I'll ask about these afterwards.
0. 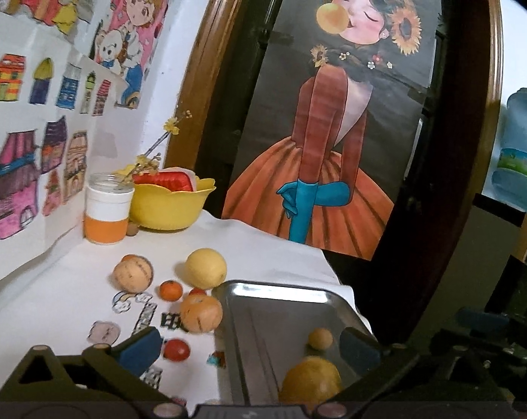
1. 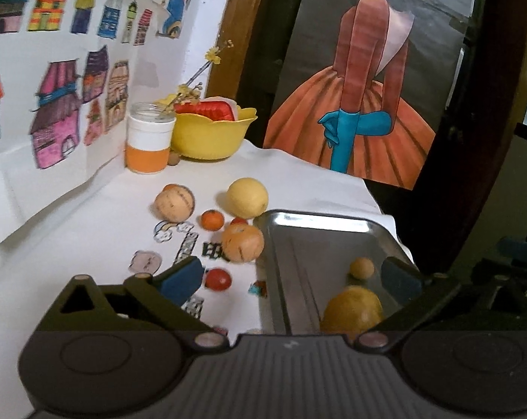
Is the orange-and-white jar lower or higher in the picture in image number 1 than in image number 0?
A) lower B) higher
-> B) higher
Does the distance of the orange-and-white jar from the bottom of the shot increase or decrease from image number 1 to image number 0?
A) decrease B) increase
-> A) decrease
